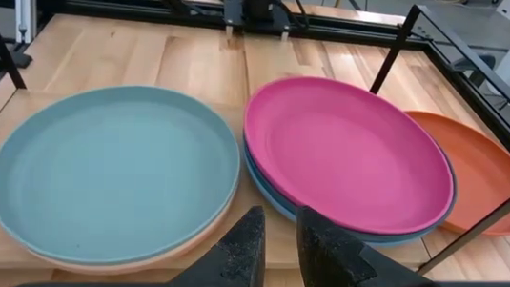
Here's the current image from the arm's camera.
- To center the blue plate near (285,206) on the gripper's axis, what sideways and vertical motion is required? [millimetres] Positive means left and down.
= [-14, 65]
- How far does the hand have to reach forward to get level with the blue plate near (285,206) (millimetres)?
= 127
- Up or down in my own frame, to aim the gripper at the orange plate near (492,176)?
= down
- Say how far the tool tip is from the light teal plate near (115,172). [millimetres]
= 209
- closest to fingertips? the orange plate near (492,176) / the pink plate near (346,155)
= pink plate
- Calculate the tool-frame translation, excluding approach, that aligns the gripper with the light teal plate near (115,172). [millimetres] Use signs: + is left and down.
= [133, 47]
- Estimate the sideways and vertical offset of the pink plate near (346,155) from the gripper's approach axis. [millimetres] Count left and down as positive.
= [-84, 49]
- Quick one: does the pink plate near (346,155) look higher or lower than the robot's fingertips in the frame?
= higher
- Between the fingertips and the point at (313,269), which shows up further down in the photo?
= the point at (313,269)
